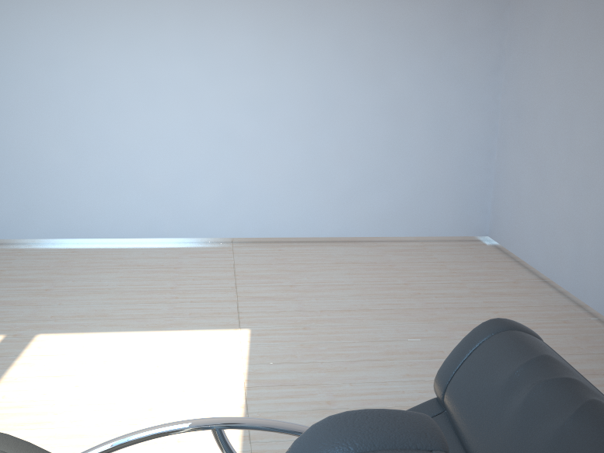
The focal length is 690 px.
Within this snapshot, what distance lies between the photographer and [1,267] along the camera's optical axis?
5.13m

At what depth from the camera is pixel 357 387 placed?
136 inches

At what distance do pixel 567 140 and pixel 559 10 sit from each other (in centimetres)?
95

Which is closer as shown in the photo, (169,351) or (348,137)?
(169,351)

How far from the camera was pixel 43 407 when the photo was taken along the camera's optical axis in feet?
10.5

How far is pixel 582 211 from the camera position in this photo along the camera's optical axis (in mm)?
4624

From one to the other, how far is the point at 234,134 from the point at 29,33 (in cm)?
176

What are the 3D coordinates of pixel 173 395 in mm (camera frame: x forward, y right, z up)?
(3336, -617, -811)

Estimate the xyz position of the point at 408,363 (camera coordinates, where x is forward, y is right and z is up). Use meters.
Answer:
(3.74, 0.58, -0.74)

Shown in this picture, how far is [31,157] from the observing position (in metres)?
5.58

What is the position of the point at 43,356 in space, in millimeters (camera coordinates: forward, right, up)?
(3712, -1380, -694)

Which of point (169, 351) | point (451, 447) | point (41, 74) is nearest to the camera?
point (451, 447)

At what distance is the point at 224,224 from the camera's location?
5912mm

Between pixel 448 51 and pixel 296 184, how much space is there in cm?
171

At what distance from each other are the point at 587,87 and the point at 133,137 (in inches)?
136

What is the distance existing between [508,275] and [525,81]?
1559 millimetres

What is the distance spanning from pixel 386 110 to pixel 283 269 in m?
1.67

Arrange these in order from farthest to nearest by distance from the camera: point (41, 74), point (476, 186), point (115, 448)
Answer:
point (476, 186) → point (41, 74) → point (115, 448)

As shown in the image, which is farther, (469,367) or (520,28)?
(520,28)

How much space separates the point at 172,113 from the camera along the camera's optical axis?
18.4 ft

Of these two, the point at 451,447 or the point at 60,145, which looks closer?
the point at 451,447

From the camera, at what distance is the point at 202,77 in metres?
5.58

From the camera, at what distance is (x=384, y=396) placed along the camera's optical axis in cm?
337
